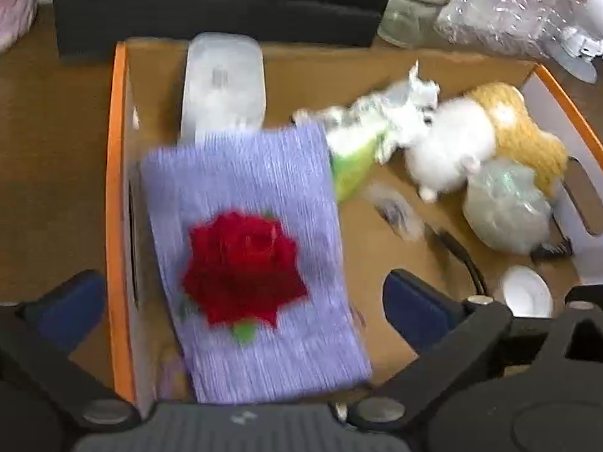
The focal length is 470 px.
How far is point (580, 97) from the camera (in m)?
0.440
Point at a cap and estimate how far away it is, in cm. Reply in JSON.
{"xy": [526, 291], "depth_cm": 24.5}
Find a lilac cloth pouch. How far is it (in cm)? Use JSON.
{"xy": [257, 191], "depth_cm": 23.3}
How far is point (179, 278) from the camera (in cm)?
20.7
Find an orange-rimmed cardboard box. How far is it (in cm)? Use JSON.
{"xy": [117, 179], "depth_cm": 19.8}
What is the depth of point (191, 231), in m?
0.213
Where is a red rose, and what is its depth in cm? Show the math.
Location: (243, 276)
Edge pixels: (185, 269), (298, 269)
Apparent size = 298 - 185 = 113 px
True size ~ 5.2 cm
Depth = focal length * true size / apparent size = 470 * 5.2 / 113 = 21.6 cm
